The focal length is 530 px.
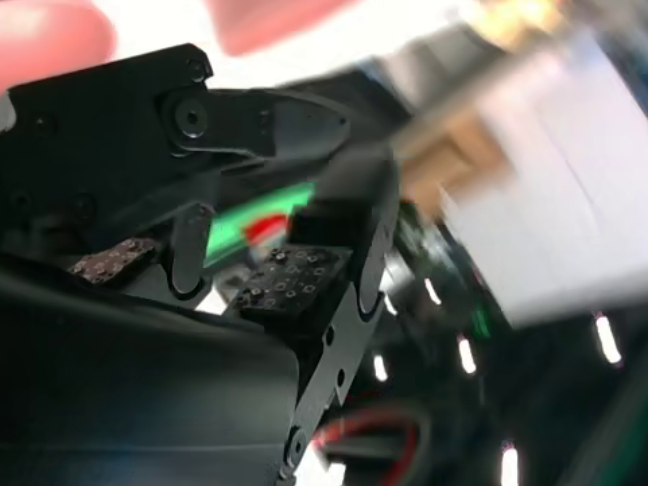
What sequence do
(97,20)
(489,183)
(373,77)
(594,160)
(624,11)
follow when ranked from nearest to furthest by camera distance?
(97,20), (373,77), (624,11), (594,160), (489,183)

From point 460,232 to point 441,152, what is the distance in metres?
0.591

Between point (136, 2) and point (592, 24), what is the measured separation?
188.7cm

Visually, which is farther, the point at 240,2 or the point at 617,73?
the point at 617,73

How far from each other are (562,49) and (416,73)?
0.528 meters

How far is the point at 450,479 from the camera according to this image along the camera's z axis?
114.83 inches

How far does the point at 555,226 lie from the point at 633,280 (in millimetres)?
368

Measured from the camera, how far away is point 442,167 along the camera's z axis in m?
2.109

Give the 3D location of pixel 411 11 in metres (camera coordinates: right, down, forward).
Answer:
(0.120, -0.320, 0.725)

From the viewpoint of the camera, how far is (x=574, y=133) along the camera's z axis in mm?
2060

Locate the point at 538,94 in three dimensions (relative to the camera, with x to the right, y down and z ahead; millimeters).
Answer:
(836, -580, 2074)

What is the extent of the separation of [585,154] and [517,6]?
156.3 centimetres

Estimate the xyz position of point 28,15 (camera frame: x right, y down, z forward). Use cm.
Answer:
(-17.6, -13.6, 30.5)

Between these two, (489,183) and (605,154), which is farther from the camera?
(489,183)

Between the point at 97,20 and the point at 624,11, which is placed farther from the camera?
the point at 624,11

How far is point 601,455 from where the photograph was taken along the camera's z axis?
102.46 inches

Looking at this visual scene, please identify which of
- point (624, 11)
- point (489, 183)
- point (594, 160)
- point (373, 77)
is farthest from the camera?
point (489, 183)

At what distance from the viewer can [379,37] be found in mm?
762

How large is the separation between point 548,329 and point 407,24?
3207 millimetres

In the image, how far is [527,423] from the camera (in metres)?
3.030

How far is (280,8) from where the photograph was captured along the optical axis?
32.8 centimetres

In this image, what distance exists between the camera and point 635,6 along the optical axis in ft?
5.866

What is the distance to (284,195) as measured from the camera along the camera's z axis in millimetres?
1066
